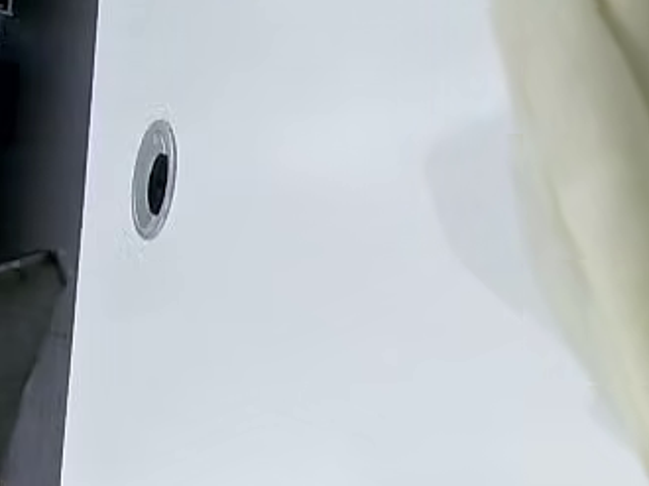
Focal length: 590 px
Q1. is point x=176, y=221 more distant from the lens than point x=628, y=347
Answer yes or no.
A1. Yes.

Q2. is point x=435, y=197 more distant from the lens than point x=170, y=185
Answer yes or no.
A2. No.

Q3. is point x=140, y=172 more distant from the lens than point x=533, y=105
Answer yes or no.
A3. Yes.

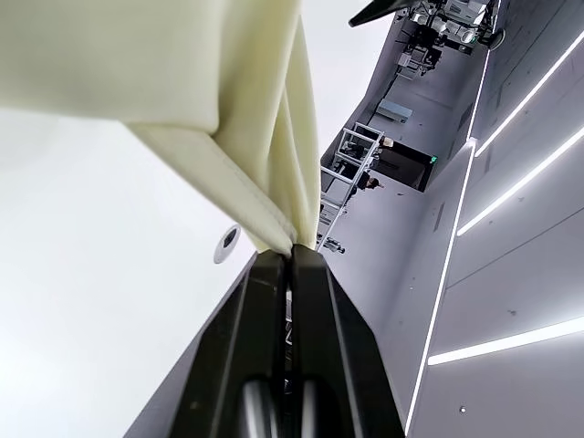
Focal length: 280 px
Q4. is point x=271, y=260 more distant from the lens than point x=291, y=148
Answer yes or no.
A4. No.

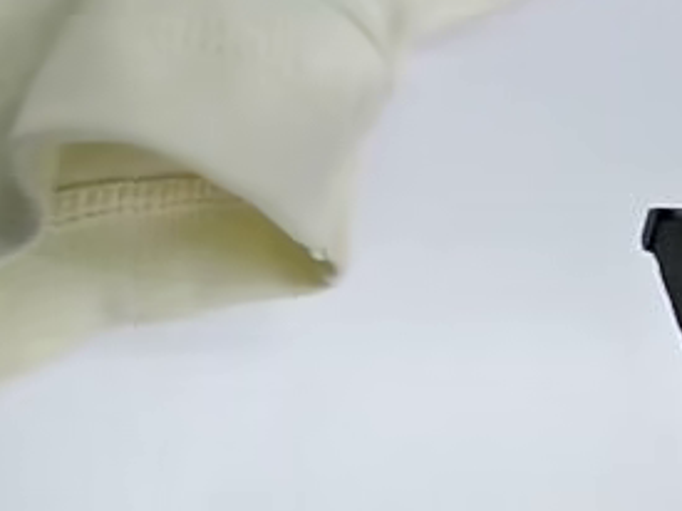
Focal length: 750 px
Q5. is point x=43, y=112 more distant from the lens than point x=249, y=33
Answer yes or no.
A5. No.

